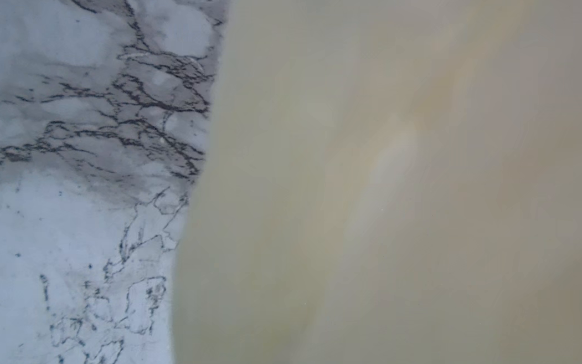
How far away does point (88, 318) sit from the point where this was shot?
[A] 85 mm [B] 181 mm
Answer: [B]
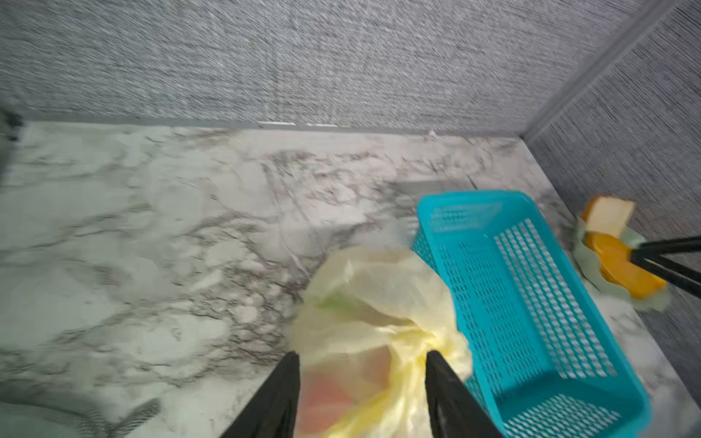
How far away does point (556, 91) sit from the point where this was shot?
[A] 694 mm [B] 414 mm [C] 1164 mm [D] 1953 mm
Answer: [A]
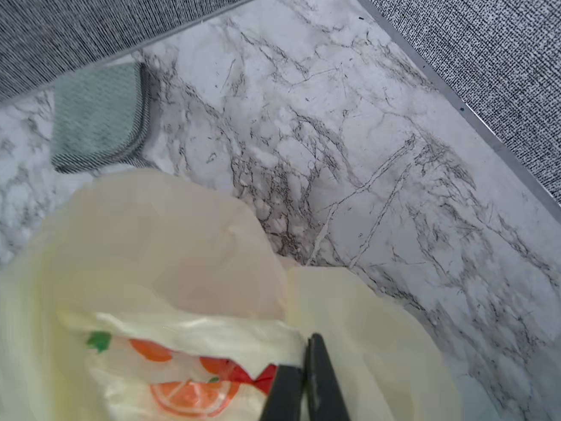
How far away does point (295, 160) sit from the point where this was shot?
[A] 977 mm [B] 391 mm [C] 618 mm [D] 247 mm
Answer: [B]
